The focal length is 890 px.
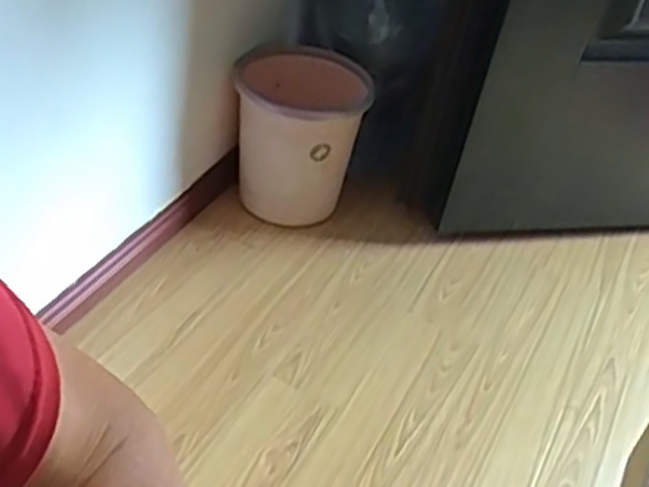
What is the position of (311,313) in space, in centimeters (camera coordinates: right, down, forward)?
(-2.2, 11.9, 151.8)

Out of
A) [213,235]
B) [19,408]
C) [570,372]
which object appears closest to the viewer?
[19,408]

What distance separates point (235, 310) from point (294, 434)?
12.00 inches

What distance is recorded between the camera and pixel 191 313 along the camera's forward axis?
1631 mm

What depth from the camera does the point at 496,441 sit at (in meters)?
1.357

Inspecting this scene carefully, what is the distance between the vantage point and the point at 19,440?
27.9 centimetres

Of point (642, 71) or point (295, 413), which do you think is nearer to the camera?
point (295, 413)

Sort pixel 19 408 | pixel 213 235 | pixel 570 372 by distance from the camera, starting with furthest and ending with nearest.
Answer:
pixel 213 235, pixel 570 372, pixel 19 408

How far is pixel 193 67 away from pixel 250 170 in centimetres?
22.2

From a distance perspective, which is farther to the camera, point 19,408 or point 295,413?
point 295,413

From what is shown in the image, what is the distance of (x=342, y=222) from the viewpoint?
72.29 inches

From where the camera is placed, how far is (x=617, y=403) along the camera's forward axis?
58.76 inches

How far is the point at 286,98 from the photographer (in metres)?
1.686

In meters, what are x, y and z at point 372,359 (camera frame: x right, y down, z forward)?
(0.078, 0.190, 1.473)

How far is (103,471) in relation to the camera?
0.317 meters

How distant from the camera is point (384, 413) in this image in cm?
139.8

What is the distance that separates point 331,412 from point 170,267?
18.79 inches

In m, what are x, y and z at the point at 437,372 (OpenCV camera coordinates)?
(0.183, 0.210, 1.467)

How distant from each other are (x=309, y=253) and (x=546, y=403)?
499mm

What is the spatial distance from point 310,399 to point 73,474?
3.648 ft

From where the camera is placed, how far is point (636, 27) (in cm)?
145.9

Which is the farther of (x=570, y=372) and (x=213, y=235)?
(x=213, y=235)

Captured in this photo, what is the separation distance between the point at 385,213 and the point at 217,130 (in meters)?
0.380
